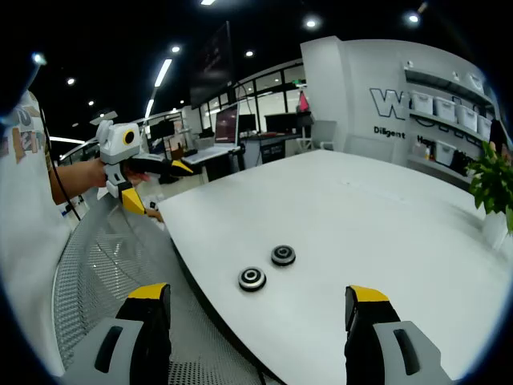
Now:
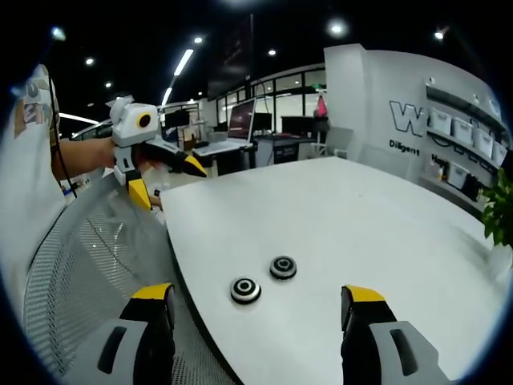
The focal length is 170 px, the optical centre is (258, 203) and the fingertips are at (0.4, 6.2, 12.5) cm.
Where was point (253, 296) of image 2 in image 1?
[259, 283]
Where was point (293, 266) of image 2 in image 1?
[292, 253]
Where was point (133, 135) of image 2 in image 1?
[120, 152]
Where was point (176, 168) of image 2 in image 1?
[165, 174]
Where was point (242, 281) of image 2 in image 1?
[248, 271]
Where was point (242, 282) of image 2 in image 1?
[248, 272]
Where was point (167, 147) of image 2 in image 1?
[154, 158]
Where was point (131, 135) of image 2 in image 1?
[118, 153]
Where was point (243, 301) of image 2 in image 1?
[251, 289]
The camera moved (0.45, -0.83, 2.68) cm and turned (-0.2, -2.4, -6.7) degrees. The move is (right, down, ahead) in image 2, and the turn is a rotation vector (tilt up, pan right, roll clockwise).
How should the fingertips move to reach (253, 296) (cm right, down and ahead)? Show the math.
Match in image 1: (259, 283)
Lens distortion: too large to triangulate
Estimated depth ≈ 20.5 cm
Right of the camera ≈ -0.7 cm
Down from the camera ≈ 12.5 cm
Offset = (right, down, depth) - fingertips = (-0.7, 12.5, 20.5) - (0.4, 6.2, 12.5) = (-1.1, 6.3, 8.0) cm
Between the fingers? no
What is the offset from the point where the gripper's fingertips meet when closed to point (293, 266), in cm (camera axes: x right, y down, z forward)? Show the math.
Match in image 1: (292, 253)
Lens distortion: small
Without the rotation = (292, 253) rotated by (0.2, 2.4, 6.7) degrees = (293, 257)
Disparity in y = 257 - 266 = -9 px, too small to triangulate
Estimated depth ≈ 25.0 cm
Right of the camera ≈ 5.5 cm
Down from the camera ≈ 9.9 cm
Offset = (right, down, depth) - fingertips = (5.5, 9.9, 25.0) - (0.4, 6.2, 12.5) = (5.1, 3.7, 12.5) cm
Between the fingers? no
